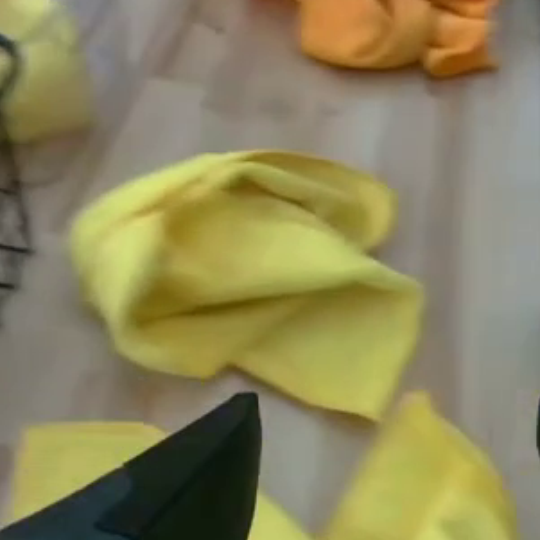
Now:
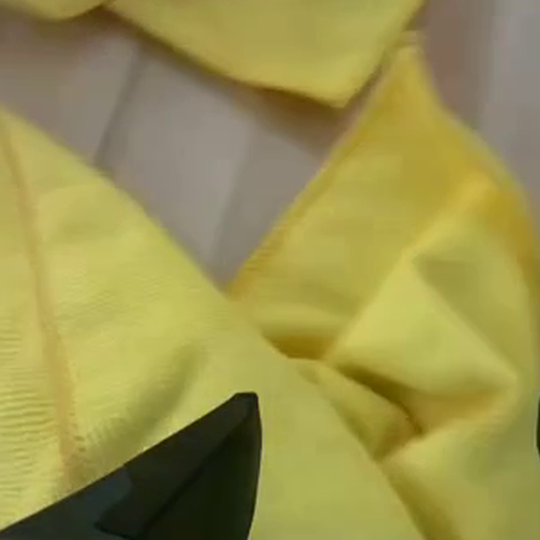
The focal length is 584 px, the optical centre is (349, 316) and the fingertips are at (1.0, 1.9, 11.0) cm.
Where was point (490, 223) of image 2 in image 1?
[476, 492]
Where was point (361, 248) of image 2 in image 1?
[399, 512]
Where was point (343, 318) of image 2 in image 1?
out of view
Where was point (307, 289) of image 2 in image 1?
out of view
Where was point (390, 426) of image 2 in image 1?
out of view
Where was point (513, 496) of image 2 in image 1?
out of view
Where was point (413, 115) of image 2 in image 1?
[420, 420]
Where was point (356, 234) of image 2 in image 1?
[395, 502]
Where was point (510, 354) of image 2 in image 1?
out of view
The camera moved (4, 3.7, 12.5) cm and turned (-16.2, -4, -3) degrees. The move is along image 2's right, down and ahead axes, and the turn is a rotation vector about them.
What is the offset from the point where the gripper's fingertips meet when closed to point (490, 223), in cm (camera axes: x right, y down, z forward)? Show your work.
Match in image 1: (476, 492)
Lens distortion: small
Corrected for the turn = (476, 492) rotated by (16.2, 4, 3) degrees = (508, 330)
Shift in y = 330 - 223 = 107 px
Pixels from centre = 330 - 316 = 14 px
Depth = (focal length * move down - pixels from centre * move ahead) / shift = (584 * 3.7 - 14 * 12.5) / 107 = (2160.8 - 175) / 107 = 1985.8 / 107 = 18.6 cm
Right of the camera = (x - centre x) * depth / focal length = (490 - 349) * 18.6 / 584 = 4.5 cm
Down from the camera = (y - centre y) * depth / focal length = (223 - 316) * 18.6 / 584 = -3.0 cm
Offset = (right, down, depth) - fingertips = (4.5, -3.0, 18.6) - (1.0, 1.9, 11.0) = (3.5, -4.9, 7.6) cm
If I closed now, would that point be between the fingertips? no
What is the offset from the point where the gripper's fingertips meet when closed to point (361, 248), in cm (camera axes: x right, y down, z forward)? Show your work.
Match in image 1: (399, 512)
Lens distortion: small
Corrected for the turn = (399, 512) rotated by (16.2, 4, 3) degrees = (431, 344)
Shift in y = 344 - 248 = 96 px
Pixels from centre = 344 - 316 = 28 px
Depth = (focal length * move down - pixels from centre * move ahead) / shift = (584 * 3.7 - 28 * 12.5) / 96 = (2160.8 - 350) / 96 = 1810.8 / 96 = 18.9 cm
Right of the camera = (x - centre x) * depth / focal length = (361 - 349) * 18.9 / 584 = 0.4 cm
Down from the camera = (y - centre y) * depth / focal length = (248 - 316) * 18.9 / 584 = -2.2 cm
Offset = (right, down, depth) - fingertips = (0.4, -2.2, 18.9) - (1.0, 1.9, 11.0) = (-0.6, -4.1, 7.9) cm
If I closed now, would that point be between the fingertips? no
